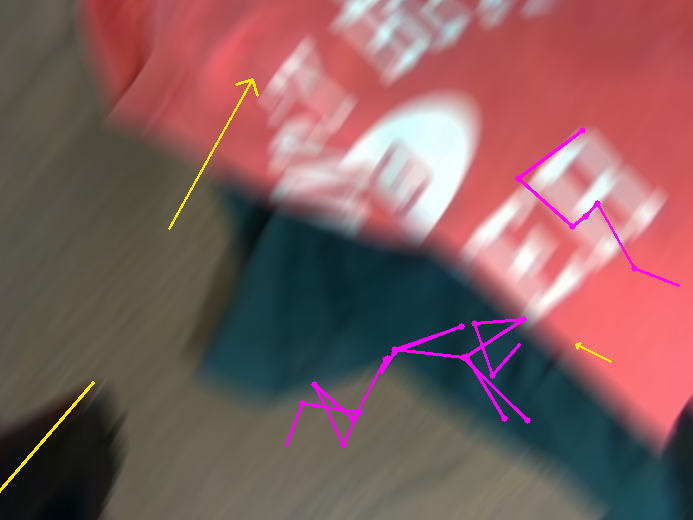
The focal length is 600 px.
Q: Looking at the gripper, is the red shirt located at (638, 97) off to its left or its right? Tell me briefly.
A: Right, as far as I can tell.
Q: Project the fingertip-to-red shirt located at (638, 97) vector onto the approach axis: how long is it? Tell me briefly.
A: Around 19.5 cm forward.
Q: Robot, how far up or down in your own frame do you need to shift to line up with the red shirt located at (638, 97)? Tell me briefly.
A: Moving 0.4 cm up aligns it.
